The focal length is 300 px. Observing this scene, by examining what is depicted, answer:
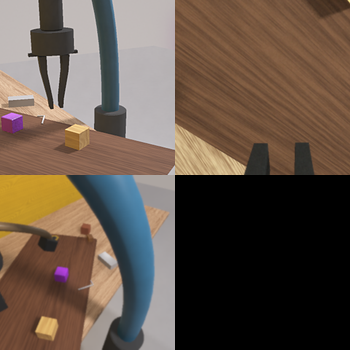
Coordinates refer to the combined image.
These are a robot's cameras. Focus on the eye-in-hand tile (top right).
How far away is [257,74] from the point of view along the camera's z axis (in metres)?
0.269

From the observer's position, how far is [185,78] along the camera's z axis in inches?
10.94

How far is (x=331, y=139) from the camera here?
311 mm

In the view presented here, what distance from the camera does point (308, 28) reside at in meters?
0.238

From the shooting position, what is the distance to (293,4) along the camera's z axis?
0.746ft
